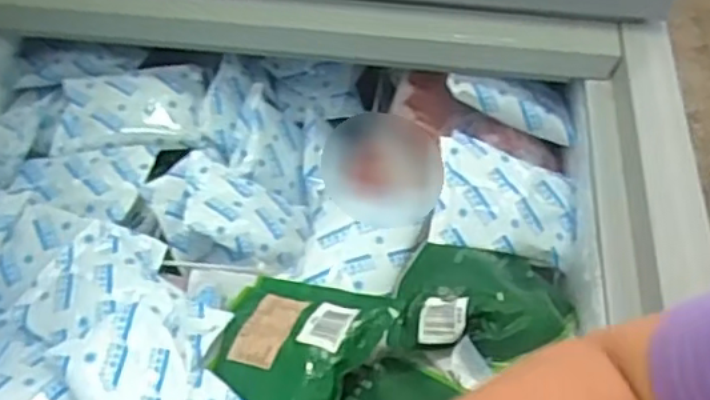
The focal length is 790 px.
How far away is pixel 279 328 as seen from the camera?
624 mm

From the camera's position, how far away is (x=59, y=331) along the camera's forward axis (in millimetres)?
620

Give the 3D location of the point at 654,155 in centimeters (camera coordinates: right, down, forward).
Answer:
(27.6, -4.1, 72.5)

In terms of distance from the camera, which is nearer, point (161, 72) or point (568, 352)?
point (568, 352)

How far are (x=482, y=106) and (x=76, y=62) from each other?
0.433 m

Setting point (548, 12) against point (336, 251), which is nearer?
point (336, 251)

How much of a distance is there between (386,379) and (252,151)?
30.1 centimetres

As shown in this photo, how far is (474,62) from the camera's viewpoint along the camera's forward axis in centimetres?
76.1

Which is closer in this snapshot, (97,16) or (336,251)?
(336,251)

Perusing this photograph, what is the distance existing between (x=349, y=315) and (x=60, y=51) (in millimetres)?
474

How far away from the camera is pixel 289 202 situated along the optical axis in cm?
82.0

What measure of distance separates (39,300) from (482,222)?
1.249 feet

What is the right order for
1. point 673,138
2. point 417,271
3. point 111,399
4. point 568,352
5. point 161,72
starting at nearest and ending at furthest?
point 568,352 < point 111,399 < point 417,271 < point 673,138 < point 161,72

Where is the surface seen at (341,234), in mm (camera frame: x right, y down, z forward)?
(-12, 30, 698)

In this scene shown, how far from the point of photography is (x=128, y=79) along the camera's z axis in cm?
81.0

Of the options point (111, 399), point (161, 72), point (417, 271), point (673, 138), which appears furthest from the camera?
point (161, 72)

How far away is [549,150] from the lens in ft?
2.637

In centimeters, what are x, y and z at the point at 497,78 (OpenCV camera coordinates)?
(13.9, -11.9, 77.5)

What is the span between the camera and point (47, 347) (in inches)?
24.09

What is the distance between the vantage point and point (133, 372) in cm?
58.2

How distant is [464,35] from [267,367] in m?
0.367

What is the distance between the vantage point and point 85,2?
0.776 meters

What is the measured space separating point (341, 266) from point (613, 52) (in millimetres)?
330
